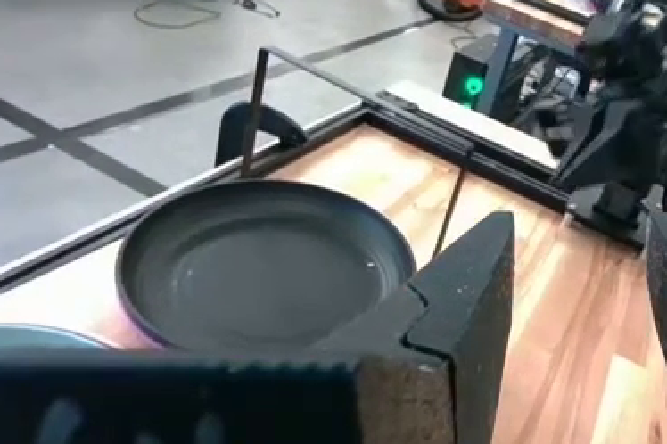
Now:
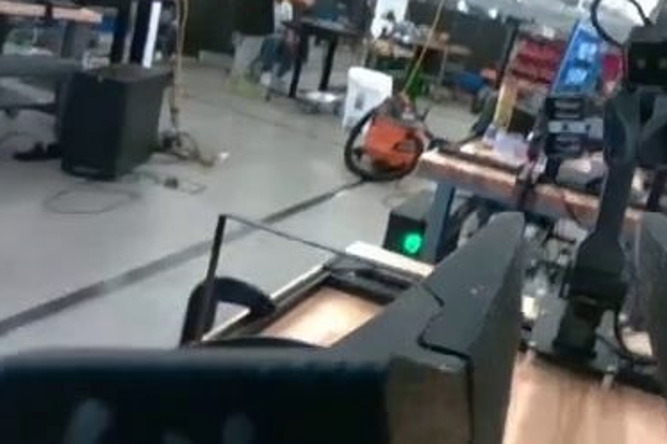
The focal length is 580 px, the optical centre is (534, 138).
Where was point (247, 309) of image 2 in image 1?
[277, 139]
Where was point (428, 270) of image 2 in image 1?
[474, 116]
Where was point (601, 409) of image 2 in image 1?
[635, 281]
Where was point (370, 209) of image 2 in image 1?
[437, 48]
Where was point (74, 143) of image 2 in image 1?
out of view
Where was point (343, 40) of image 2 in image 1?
out of view
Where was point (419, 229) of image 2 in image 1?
[481, 73]
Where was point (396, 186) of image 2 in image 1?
[466, 27]
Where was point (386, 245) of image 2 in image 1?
[446, 84]
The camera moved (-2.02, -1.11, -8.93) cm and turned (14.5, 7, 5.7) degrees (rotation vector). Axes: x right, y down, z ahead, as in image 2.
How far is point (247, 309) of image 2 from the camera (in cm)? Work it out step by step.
Same point in image 1: (277, 139)
Lens distortion: small
Corrected for the turn = (277, 139) rotated by (-14.5, -7, -5.7) degrees = (183, 327)
Parallax in x = 183 − 247 = -64 px
Pixels from centre = 183 − 534 = -351 px
Depth = (focal length × move right − pixels from centre × move ahead) ÷ parallax = (580 × (-2.02) − (-351) × (-8.93)) ÷ (-64) = (-1171.6 − 3134.43) ÷ (-64) = -4306.03 ÷ (-64) = 67.3 cm
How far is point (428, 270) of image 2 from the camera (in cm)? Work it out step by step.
Same point in image 1: (474, 116)
Lens distortion: small
Corrected for the turn = (474, 116) rotated by (-14.5, -7, -5.7) degrees = (404, 276)
Parallax in x = 404 − 428 = -24 px
Pixels from centre = 404 − 534 = -130 px
Depth = (focal length × move right − pixels from centre × move ahead) ÷ parallax = (580 × (-2.02) − (-130) × (-8.93)) ÷ (-24) = (-1171.6 − 1160.9) ÷ (-24) = -2332.5 ÷ (-24) = 97.2 cm
